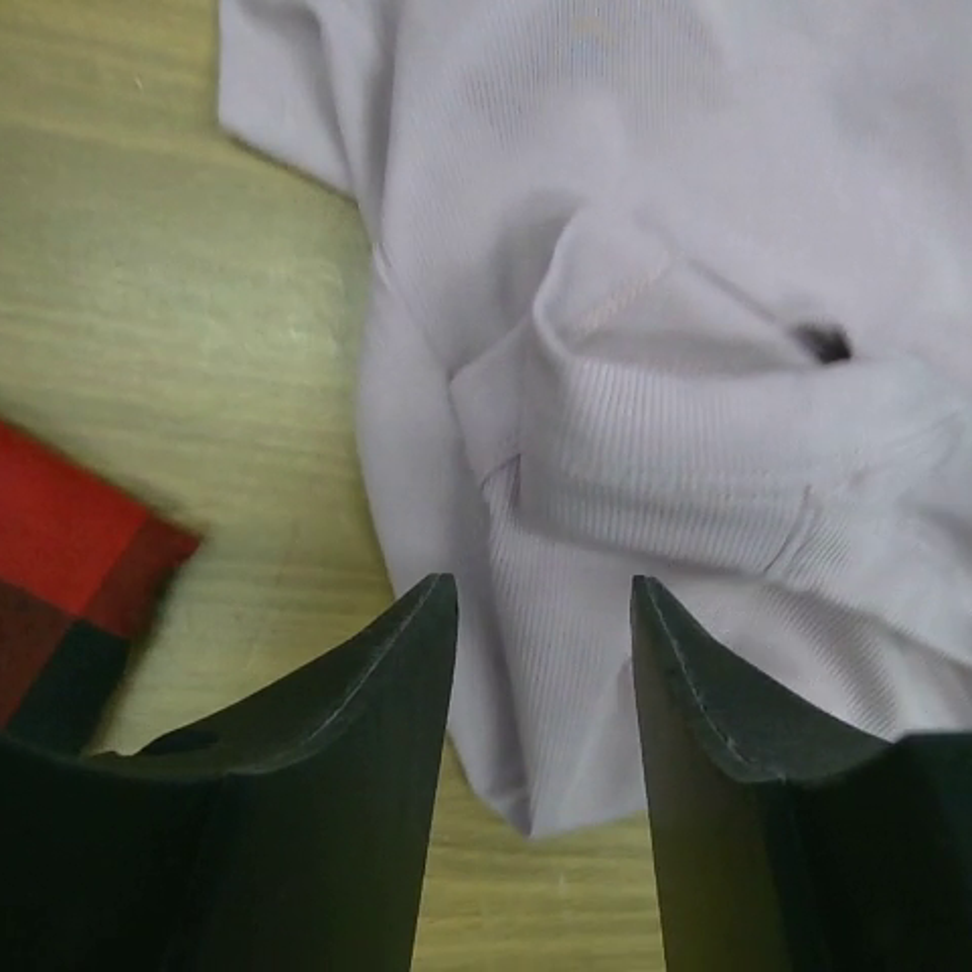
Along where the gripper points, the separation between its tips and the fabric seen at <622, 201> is 10.8 cm.
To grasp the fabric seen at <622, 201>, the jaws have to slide right.
